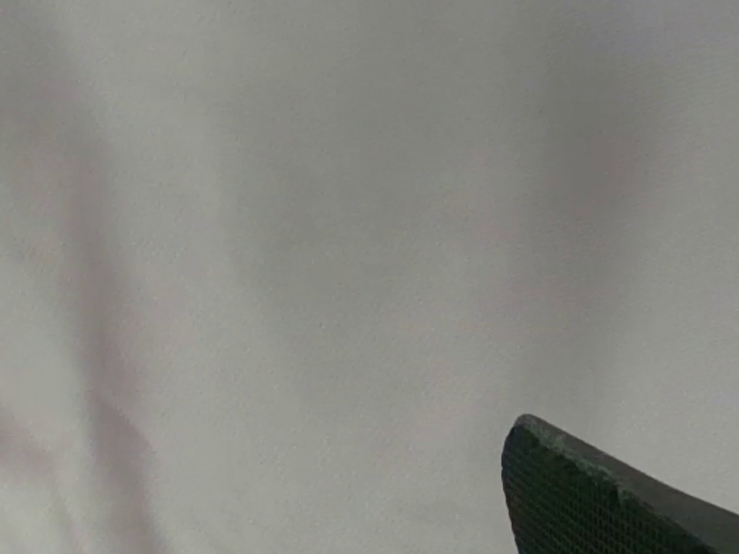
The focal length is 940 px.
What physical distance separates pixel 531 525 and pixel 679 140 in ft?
0.322

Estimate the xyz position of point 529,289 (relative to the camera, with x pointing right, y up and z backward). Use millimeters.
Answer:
(34, -3, -215)

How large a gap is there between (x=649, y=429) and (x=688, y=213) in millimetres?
50

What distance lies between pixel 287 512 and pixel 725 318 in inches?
4.37

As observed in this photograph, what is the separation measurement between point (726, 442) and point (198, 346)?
0.400 feet

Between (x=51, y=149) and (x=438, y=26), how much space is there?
0.093 metres

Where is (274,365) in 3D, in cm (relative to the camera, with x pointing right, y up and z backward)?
(-2.3, -2.1, -22.6)

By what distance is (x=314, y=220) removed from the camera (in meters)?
0.216

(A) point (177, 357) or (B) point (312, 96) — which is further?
(A) point (177, 357)

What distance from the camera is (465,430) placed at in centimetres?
22.6

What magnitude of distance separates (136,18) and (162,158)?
31 mm

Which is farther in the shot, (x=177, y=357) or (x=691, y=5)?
(x=177, y=357)

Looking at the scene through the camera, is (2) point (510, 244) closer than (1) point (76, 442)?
Yes

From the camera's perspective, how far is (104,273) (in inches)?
8.82

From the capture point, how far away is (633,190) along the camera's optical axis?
0.680ft

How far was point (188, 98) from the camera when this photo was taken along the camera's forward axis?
0.211m

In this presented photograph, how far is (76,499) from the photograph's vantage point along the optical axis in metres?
0.242

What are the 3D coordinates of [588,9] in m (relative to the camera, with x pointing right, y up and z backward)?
(0.043, 0.053, -0.198)

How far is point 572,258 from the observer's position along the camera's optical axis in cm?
21.2

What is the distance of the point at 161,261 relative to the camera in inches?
8.73

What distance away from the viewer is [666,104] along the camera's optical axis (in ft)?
0.663
